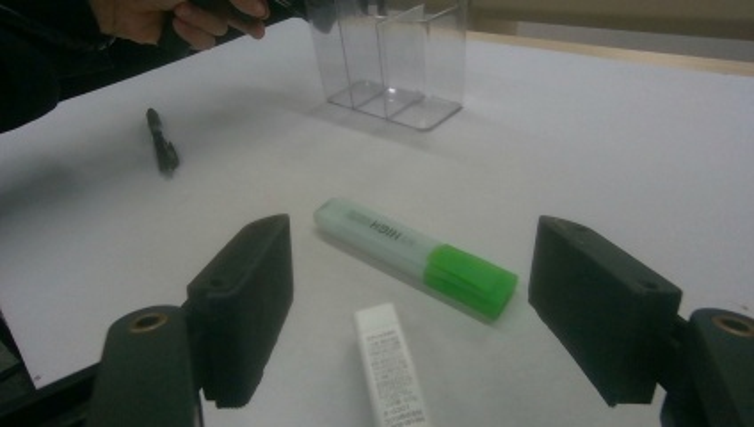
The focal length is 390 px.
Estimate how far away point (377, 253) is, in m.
0.210
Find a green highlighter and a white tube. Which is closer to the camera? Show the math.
Green highlighter: pixel (413, 258), depth ≈ 19.7 cm
White tube: pixel (388, 365), depth ≈ 14.5 cm
Depths: 14.5 < 19.7
Closer: white tube
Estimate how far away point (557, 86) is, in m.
0.357
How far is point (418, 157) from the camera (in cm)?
29.1
